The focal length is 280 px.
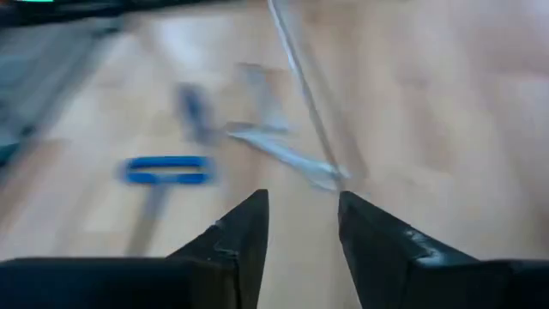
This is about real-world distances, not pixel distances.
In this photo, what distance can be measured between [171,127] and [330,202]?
0.20 meters

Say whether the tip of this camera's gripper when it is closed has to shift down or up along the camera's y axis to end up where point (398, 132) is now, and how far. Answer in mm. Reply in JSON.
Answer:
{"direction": "up", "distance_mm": 40}

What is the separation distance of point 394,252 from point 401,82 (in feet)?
0.89

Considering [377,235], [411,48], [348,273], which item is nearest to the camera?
[377,235]

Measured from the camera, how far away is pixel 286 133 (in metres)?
0.28

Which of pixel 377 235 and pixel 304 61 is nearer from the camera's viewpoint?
pixel 377 235

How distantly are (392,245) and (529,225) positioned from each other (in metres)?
0.20

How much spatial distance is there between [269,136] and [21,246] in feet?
0.86

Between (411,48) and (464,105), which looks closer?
(464,105)

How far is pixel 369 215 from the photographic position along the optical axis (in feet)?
0.26

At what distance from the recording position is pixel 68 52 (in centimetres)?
47.0

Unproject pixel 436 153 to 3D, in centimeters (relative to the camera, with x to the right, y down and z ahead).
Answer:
(13.7, -0.2, 24.0)

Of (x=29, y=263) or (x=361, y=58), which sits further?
(x=361, y=58)

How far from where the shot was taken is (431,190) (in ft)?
0.73

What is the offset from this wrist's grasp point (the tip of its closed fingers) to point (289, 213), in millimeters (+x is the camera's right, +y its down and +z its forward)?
(-1, 30, 125)

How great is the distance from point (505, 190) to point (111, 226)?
338 mm

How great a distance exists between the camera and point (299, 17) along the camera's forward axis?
395mm

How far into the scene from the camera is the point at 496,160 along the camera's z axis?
22.7 centimetres

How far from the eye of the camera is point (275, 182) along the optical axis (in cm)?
25.3

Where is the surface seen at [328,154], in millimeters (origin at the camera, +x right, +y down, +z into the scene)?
(47, -1, 259)

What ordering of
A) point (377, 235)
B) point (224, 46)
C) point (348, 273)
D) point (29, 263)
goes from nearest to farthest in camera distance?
point (29, 263)
point (377, 235)
point (348, 273)
point (224, 46)

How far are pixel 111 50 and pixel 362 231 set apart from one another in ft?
1.67

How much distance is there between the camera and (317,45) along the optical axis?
353 mm

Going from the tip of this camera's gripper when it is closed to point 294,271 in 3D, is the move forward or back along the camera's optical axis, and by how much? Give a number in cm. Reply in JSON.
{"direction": "forward", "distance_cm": 9.8}

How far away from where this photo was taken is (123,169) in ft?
0.97

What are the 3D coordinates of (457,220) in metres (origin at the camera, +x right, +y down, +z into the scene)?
(0.134, 0.048, 0.206)

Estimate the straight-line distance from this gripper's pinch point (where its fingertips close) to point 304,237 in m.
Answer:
0.12
